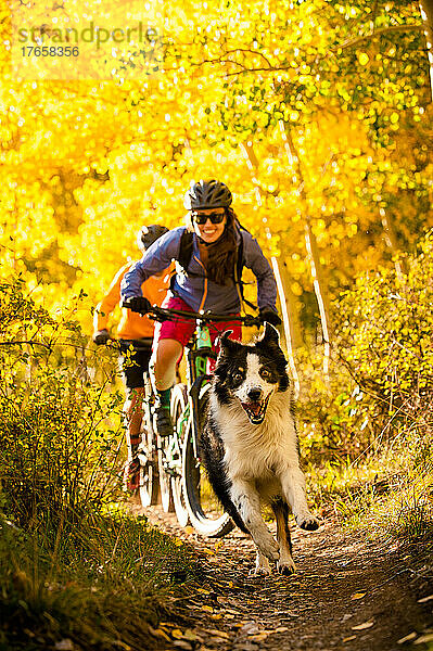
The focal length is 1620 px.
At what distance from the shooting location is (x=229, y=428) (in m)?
9.73

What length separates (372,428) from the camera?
14.7 m

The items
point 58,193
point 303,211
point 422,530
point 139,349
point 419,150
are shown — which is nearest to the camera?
point 422,530

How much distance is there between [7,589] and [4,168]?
2944 cm

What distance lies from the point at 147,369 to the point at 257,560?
6.56 meters

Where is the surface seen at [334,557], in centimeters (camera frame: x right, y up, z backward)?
(75, -147, -1030)

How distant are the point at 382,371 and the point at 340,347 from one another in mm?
3279

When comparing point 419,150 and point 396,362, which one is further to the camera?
point 419,150

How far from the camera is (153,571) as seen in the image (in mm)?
7762

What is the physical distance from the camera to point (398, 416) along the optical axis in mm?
14227

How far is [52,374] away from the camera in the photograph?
27.6ft

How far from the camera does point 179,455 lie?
43.2ft

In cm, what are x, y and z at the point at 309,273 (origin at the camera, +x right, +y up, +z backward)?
(214, 118, -3725)

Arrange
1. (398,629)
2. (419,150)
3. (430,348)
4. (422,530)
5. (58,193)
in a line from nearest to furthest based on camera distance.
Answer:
(398,629)
(422,530)
(430,348)
(419,150)
(58,193)

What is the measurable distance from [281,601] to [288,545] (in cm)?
135

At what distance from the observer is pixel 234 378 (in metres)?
9.51

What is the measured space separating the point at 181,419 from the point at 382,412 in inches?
102

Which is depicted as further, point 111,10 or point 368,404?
point 111,10

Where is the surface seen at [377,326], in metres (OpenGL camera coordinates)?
(1.37, 0.00, -13.83)

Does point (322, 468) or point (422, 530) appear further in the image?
point (322, 468)

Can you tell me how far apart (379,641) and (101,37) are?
78.8 feet

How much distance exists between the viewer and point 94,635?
5141mm

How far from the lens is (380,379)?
14.1 meters
